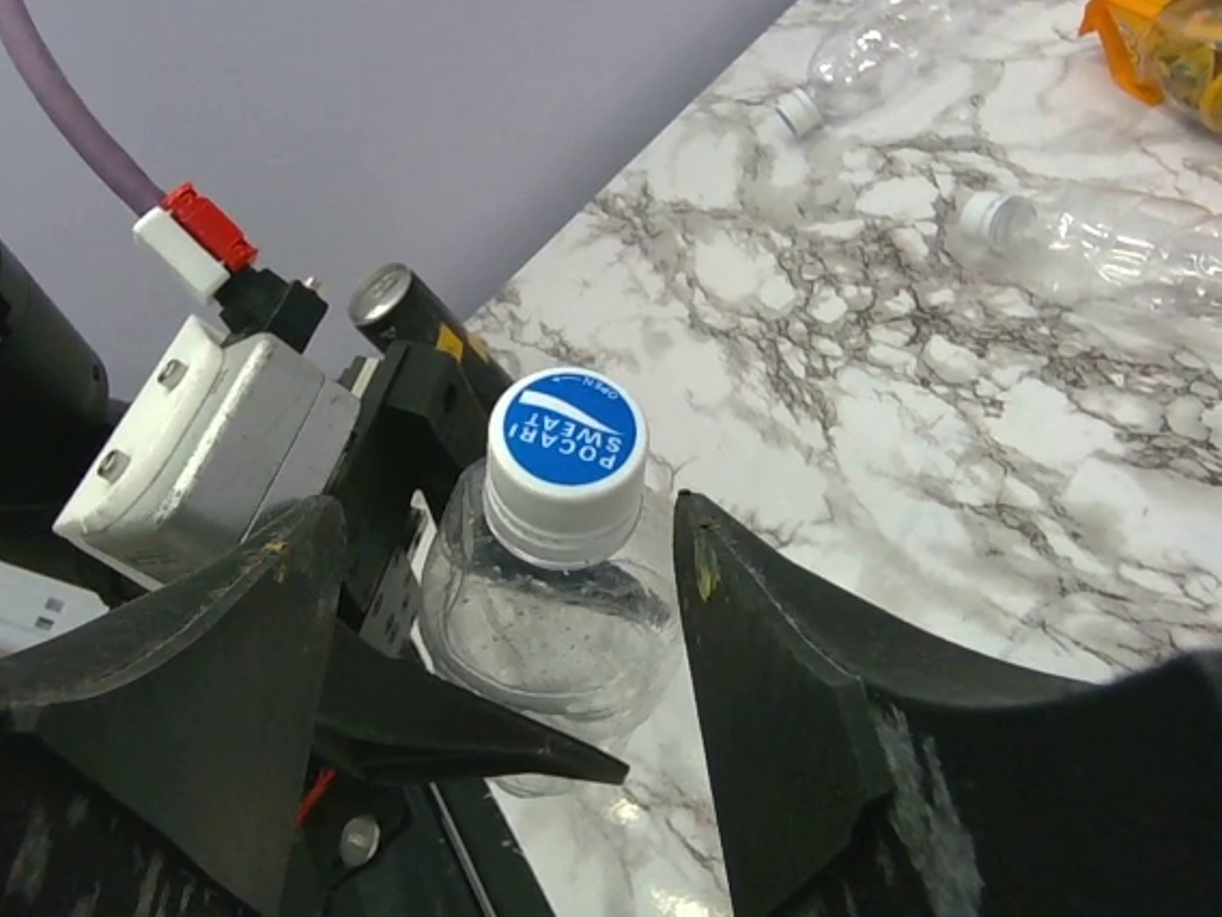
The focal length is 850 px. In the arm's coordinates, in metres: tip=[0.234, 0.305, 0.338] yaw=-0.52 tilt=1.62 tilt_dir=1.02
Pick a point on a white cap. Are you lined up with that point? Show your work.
White cap: at (569, 433)
Going straight down, the gripper lands at: (543, 552)
Error right in the image ≈ 0.014 m
Error up in the image ≈ 0.012 m
Image right, in the arm's axes = (cos(yaw), sin(yaw)) = (cos(-0.52), sin(-0.52)) = (0.868, -0.497)
Image up, in the arm's axes = (-sin(yaw), cos(yaw)) = (0.497, 0.868)
Move = error right · image right + error up · image up = 0.014 · (0.868, -0.497) + 0.012 · (0.497, 0.868) = (0.018, 0.003) m
New position = tip + move = (0.234, 0.305) + (0.018, 0.003) = (0.252, 0.308) m
Distance to move = √(0.018² + 0.003²) = 0.018 m
Lined up (within 0.02 m)? 0.018 < 0.02, so yes
